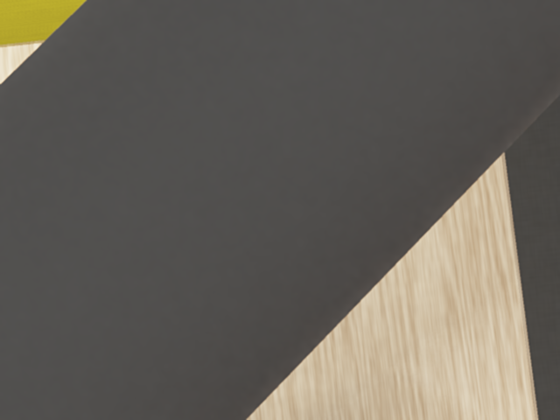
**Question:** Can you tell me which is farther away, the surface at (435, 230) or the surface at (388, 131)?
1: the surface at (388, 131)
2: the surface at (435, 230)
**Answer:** 2

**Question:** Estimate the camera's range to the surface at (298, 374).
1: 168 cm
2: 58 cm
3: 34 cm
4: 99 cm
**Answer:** 4

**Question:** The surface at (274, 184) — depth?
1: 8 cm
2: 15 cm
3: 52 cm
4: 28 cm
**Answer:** 4

